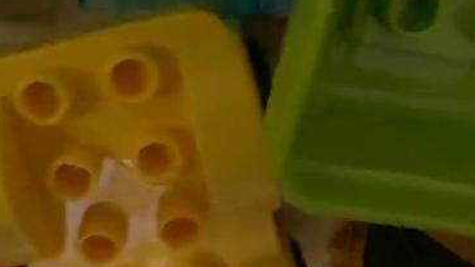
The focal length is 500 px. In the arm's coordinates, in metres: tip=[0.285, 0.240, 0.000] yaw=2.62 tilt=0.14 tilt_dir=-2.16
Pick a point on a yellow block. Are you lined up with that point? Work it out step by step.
Yellow block: pixel (129, 170)
Going straight down, the gripper lands at: (172, 241)
Gap right in the picture ~ -0.007 m
Gap up in the picture ~ 0.020 m
Picture right, in the arm's axes = (cos(yaw), sin(yaw)) = (cos(2.62), sin(2.62)) = (-0.867, 0.498)
Picture up, in the arm's axes = (-sin(yaw), cos(yaw)) = (-0.498, -0.867)
Move = gap right * picture right + gap up * picture up = -0.007 * (-0.867, 0.498) + 0.020 * (-0.498, -0.867) = (-0.004, -0.021) m
Goal = tip + move = (0.285, 0.240) + (-0.004, -0.021) = (0.281, 0.219) m
Length of the move = sqrt((-0.004)**2 + (-0.021)**2) = 0.021 m
Lined up (within 0.02 m)? 0.021 >= 0.02, so no
